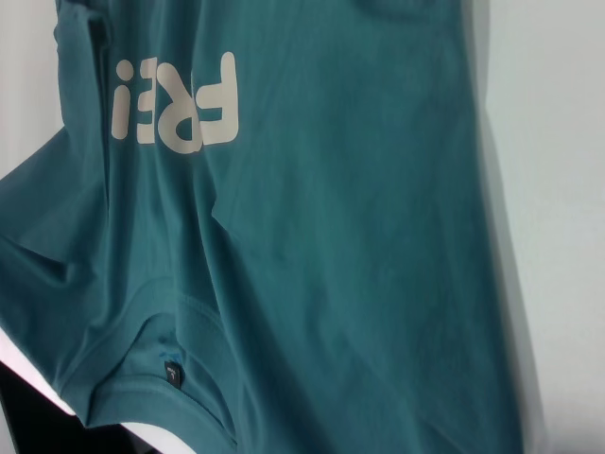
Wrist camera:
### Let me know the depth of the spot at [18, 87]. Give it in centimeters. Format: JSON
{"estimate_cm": 59.0}

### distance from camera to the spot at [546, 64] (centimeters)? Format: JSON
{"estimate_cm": 18.5}

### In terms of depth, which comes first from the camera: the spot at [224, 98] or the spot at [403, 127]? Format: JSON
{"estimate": "spot at [403, 127]"}

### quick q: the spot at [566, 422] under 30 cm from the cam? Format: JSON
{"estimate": true}

